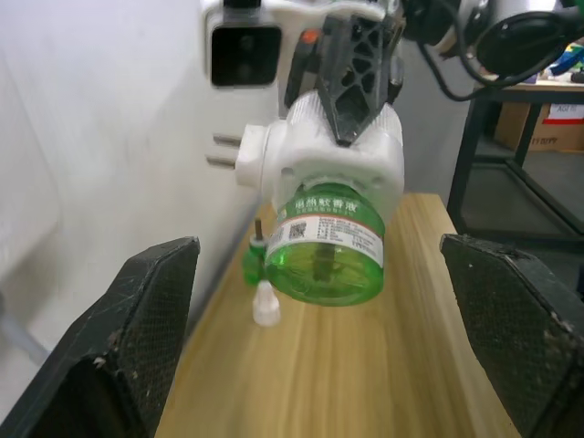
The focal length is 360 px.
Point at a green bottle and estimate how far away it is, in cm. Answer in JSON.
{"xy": [325, 248], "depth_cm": 11.0}
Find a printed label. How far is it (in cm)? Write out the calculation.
Location: (321, 228)
Edge pixels: (275, 233), (383, 243)
Size in pixels = sqrt((383 - 275)**2 + (243 - 233)**2) = 108 px
True size ~ 3.6 cm
Distance = focal length * true size / size in pixels = 360 * 3.6 / 108 = 12.0 cm
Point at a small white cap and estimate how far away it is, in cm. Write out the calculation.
Location: (266, 305)
Edge pixels: (253, 303), (278, 303)
Size in pixels = 278 - 253 = 25 px
True size ~ 2.3 cm
Distance = focal length * true size / size in pixels = 360 * 2.3 / 25 = 33.1 cm
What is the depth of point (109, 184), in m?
0.238
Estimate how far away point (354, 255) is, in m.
0.110
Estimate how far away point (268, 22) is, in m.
0.186
